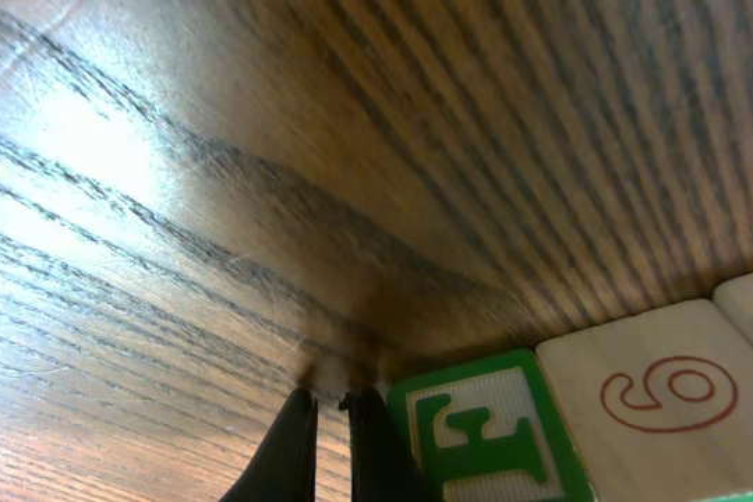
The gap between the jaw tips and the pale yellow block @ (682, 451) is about 6.1 cm.
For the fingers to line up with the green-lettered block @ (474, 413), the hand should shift 2.7 cm to the right.
